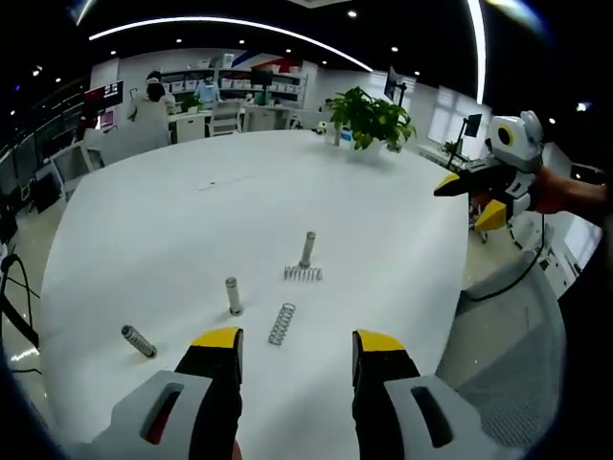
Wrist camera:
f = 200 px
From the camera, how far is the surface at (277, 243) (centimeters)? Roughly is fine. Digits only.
33
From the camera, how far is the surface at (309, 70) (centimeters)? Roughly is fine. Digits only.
513
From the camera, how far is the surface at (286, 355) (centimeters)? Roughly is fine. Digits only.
19
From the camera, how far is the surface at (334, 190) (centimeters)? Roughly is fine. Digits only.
52
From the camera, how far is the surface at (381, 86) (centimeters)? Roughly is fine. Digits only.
436
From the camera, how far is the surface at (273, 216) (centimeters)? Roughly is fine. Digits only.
39
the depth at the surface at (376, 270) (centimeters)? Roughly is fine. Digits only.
31
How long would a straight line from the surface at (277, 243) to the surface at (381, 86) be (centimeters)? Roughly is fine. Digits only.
648
